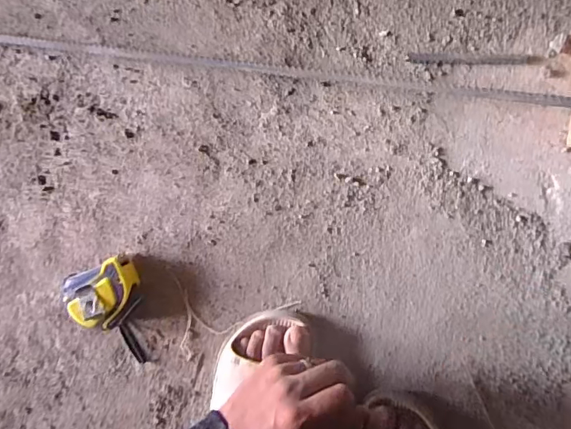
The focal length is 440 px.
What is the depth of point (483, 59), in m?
0.449
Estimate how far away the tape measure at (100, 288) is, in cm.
48.8
